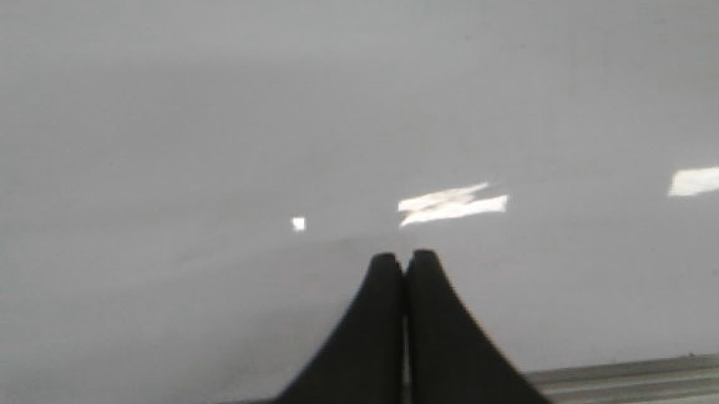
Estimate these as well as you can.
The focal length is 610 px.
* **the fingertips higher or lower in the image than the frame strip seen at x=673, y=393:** higher
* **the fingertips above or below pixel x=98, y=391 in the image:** above
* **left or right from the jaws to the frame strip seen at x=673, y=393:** right
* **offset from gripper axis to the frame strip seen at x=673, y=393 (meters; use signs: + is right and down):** [0.065, 0.041]
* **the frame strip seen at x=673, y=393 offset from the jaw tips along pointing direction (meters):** 0.018
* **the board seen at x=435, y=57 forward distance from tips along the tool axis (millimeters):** 61
